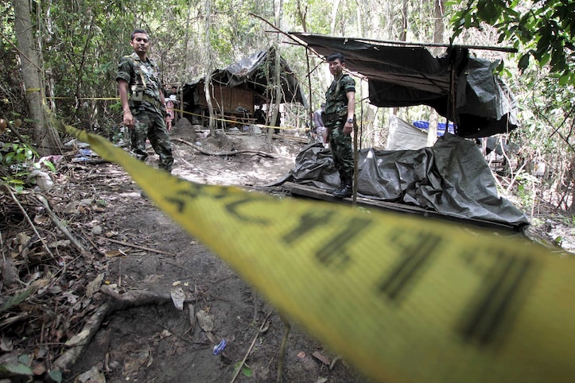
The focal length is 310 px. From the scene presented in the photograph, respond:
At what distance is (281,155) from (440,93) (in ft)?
15.6

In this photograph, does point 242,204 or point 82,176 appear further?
point 82,176

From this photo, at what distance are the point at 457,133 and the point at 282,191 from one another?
2793 millimetres

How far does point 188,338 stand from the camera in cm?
193

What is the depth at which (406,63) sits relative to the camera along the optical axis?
13.1ft

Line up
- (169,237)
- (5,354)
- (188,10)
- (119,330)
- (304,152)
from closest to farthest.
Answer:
(5,354) → (119,330) → (169,237) → (304,152) → (188,10)

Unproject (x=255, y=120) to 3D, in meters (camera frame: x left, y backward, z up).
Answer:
(1.41, -13.37, 3.16)

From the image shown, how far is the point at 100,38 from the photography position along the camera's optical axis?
662 centimetres

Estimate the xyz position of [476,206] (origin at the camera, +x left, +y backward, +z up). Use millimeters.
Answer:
(-2343, -3862, -187)

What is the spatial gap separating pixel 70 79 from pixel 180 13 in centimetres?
451

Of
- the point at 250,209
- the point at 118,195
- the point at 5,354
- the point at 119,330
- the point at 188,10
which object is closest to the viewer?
the point at 250,209

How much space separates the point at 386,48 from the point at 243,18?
1012cm

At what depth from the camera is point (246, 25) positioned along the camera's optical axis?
12.6 meters

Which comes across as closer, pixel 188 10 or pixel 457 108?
pixel 457 108

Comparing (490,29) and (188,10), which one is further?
(188,10)

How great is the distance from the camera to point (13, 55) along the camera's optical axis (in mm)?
4129

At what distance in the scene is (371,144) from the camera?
33.6ft

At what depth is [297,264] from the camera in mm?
515

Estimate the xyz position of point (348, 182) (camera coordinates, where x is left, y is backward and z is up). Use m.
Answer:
(-0.87, -4.40, 0.14)

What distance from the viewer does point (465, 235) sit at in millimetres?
506

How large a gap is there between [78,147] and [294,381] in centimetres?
506

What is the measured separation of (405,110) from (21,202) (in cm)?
1404

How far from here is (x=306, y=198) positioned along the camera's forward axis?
4.78 m
